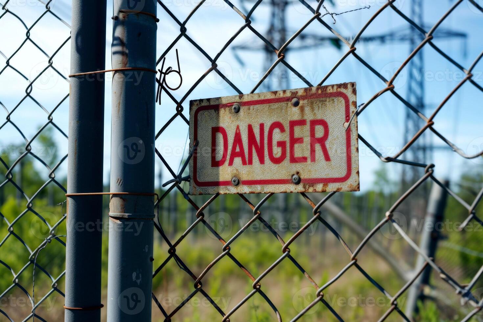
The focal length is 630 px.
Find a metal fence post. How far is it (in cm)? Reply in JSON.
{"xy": [428, 244], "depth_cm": 218.0}
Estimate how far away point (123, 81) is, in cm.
110.3
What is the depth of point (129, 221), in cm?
108.0
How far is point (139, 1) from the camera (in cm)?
111.4
